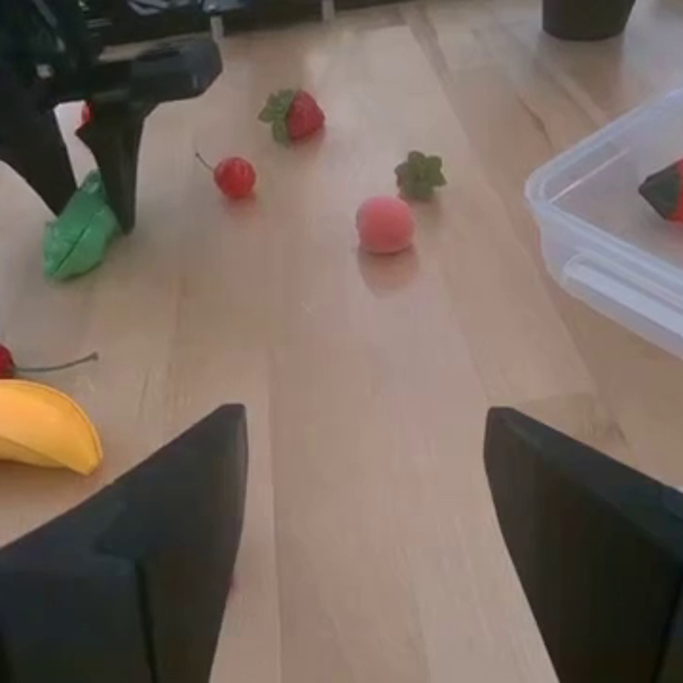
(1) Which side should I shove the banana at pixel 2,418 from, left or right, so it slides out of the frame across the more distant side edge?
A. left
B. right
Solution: A. left
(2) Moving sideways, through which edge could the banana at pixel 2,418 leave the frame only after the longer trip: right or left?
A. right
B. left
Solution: A. right
